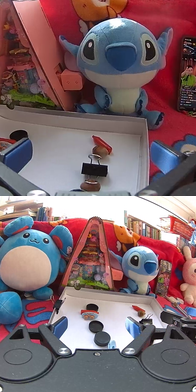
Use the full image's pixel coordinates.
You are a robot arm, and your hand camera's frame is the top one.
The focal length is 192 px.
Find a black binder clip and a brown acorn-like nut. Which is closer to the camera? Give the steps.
Black binder clip: at (94, 170), depth ≈ 22.9 cm
Brown acorn-like nut: at (100, 151), depth ≈ 26.4 cm
Comparison: 22.9 < 26.4
Closer to the camera: black binder clip
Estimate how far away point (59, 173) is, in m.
0.24
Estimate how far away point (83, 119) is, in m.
0.32
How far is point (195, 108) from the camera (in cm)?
36.9
